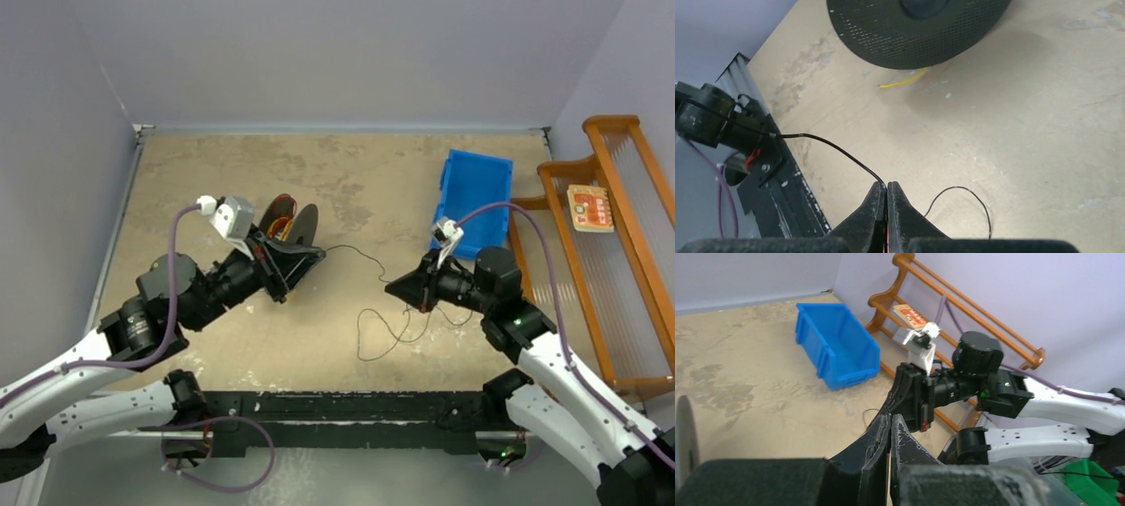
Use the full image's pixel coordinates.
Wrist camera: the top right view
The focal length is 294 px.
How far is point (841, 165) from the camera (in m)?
0.42
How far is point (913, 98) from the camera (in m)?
0.39
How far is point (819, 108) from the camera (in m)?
0.48
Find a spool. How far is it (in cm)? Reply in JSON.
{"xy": [921, 17], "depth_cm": 31.7}
